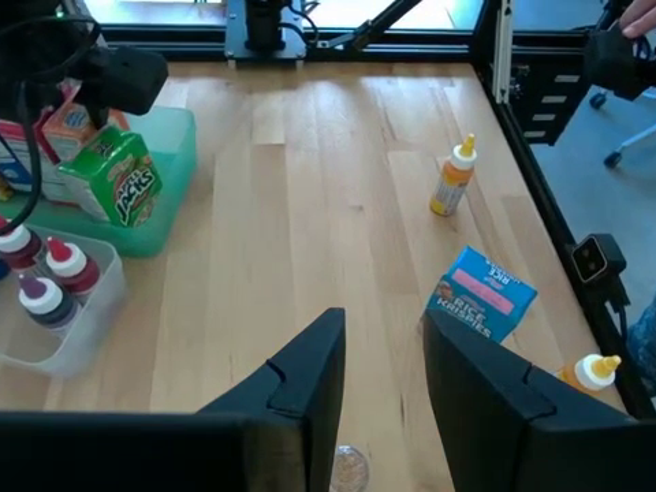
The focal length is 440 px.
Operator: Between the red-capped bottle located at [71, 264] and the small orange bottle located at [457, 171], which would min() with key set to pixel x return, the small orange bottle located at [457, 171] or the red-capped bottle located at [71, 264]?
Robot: The red-capped bottle.
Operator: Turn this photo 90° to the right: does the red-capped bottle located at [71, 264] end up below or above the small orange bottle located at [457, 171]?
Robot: Above.
